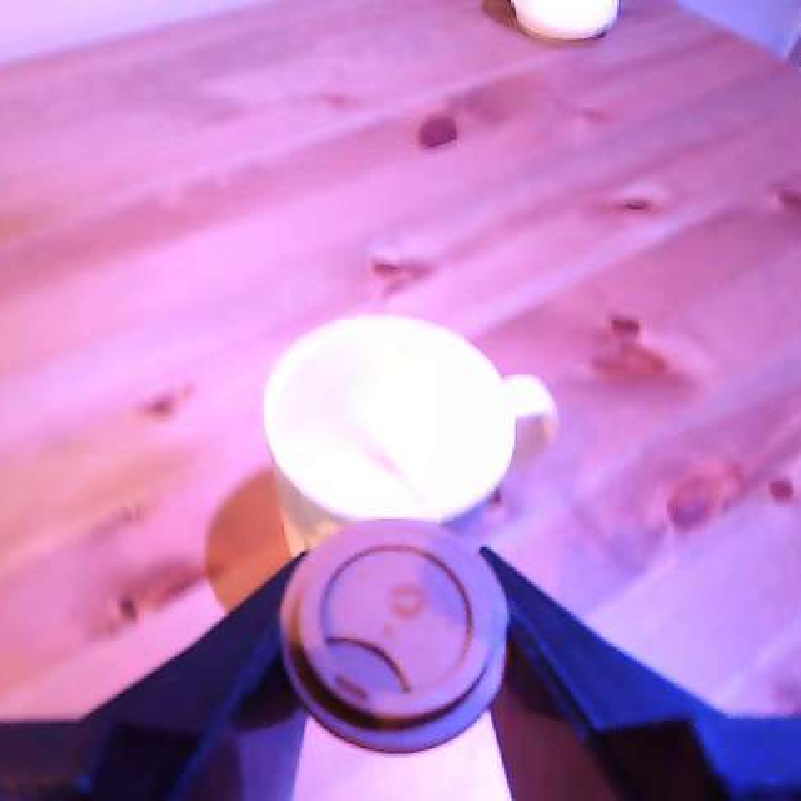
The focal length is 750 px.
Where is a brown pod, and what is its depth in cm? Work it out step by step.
Pixel: (392, 613)
Opposite edges: (393, 521), (393, 751)
Size in the image = 751 - 521 = 230 px
Real size ≈ 2.9 cm
Depth = focal length · real size / size in the image = 750 · 2.9 / 230 = 9.5 cm
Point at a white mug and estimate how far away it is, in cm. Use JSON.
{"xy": [392, 418], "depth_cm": 30.3}
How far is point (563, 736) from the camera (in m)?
0.079
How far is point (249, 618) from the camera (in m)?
0.102
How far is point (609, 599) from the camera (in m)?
0.299
